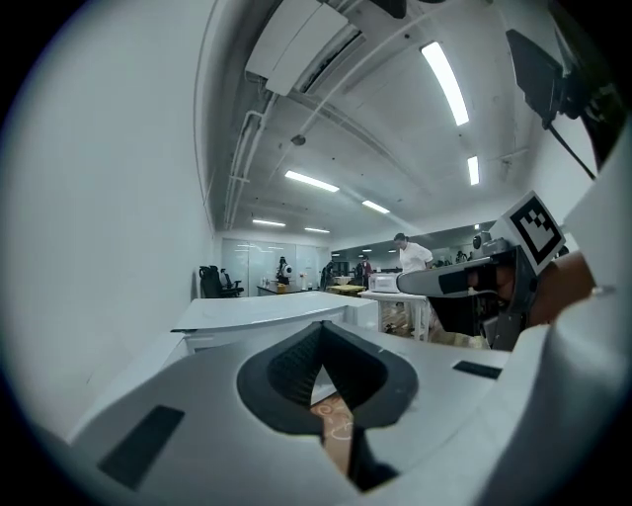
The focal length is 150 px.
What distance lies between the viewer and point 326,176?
3.775 m

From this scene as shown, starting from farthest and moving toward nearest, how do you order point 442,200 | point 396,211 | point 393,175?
point 396,211
point 442,200
point 393,175

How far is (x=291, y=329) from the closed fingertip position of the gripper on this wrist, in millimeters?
187

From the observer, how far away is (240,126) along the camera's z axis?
6.356 ft

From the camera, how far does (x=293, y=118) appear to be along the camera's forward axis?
200.7 cm

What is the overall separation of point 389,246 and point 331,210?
285.8 centimetres

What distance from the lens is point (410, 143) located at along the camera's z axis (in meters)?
2.330

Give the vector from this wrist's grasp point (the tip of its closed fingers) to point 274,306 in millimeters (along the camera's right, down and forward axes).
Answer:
(-117, 84, 229)

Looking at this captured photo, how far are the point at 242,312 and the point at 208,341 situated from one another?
3.93 inches

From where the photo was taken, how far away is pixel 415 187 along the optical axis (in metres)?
3.951

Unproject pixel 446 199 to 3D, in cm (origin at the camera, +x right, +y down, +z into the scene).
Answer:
(431.4, -173.2, 398.1)

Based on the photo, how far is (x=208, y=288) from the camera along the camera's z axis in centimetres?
164.7

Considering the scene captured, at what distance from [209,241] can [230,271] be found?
193.3cm

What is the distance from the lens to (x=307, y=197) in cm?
494.3

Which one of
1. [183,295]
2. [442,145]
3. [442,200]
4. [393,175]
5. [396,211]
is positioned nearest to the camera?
[183,295]

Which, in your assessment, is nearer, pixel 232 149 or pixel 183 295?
pixel 183 295

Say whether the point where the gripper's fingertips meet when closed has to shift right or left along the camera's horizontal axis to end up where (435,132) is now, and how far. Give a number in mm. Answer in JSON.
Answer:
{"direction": "right", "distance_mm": 2171}

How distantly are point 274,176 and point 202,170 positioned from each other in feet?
8.100

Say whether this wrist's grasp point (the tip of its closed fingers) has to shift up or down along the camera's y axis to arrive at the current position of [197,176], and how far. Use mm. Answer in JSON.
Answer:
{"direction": "up", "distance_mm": 868}

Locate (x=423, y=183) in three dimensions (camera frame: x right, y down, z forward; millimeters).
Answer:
(2993, -1933, 3572)

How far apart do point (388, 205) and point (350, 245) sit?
87.52 inches

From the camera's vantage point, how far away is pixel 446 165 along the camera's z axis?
2.666m

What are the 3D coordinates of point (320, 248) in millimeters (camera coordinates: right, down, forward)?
(55, -75, 6307)

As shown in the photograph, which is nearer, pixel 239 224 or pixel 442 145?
pixel 442 145

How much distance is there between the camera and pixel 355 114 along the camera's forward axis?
73.96 inches

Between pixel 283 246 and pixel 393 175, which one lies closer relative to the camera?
pixel 393 175

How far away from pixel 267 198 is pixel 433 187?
17.906 ft
